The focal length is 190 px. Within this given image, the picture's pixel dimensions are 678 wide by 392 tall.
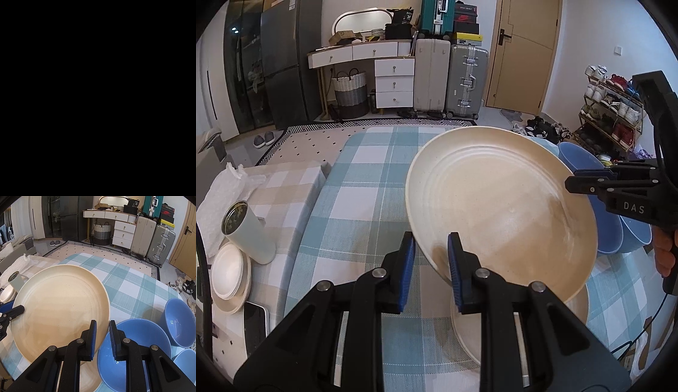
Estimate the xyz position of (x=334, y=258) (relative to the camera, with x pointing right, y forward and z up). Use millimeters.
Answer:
(-164, 265, -117)

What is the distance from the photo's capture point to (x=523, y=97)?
2483mm

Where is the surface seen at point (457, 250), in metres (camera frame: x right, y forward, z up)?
(0.014, 0.099, -0.034)

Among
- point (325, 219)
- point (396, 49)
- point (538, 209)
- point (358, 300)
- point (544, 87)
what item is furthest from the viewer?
point (544, 87)

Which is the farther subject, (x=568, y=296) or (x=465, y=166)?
(x=465, y=166)

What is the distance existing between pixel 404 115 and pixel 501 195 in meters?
2.069

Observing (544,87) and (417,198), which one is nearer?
(417,198)

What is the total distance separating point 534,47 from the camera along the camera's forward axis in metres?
1.824

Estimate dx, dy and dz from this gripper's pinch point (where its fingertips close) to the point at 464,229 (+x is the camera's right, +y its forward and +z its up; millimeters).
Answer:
(30, 37, -3)

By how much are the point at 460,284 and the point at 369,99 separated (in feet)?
7.854

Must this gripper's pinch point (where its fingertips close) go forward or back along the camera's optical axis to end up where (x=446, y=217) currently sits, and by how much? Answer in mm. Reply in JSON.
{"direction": "forward", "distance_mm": 36}

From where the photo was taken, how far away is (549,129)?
75.78 inches

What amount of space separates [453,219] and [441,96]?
80.00 inches

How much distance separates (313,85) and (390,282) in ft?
8.463

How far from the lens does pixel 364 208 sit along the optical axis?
0.350 m

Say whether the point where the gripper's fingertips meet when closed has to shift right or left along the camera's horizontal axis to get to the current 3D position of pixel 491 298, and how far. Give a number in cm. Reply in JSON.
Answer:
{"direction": "right", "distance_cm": 2.3}

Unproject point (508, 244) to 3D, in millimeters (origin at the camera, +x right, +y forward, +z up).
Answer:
(77, 167, -55)

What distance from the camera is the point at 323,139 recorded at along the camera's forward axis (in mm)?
1643

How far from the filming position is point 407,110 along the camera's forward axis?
2.045 metres

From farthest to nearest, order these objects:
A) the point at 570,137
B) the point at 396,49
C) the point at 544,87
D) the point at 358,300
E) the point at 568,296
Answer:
1. the point at 544,87
2. the point at 570,137
3. the point at 396,49
4. the point at 568,296
5. the point at 358,300

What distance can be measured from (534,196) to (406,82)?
1978mm

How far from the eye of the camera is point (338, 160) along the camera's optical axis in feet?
1.507

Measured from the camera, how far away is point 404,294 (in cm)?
7.3

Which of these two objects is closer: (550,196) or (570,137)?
(550,196)

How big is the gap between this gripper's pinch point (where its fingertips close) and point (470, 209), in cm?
6.6

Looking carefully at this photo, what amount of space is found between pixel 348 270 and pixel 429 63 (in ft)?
6.489

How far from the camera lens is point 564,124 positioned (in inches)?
85.12
